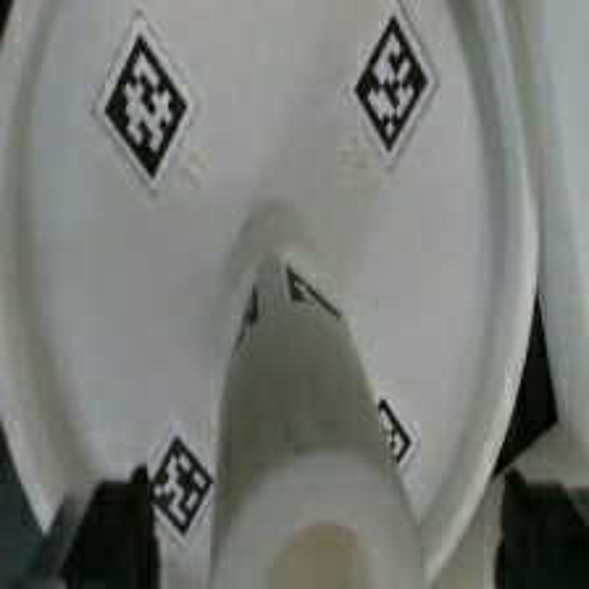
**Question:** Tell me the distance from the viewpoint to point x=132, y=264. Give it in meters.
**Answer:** approximately 0.155m

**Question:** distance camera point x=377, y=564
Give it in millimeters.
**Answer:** approximately 79mm

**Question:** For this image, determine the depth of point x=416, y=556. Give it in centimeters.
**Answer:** approximately 8.0cm

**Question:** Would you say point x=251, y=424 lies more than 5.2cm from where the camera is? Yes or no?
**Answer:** yes

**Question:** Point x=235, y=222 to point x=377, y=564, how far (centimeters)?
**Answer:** approximately 9.8cm

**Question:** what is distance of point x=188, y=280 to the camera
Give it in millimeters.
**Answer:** approximately 159mm

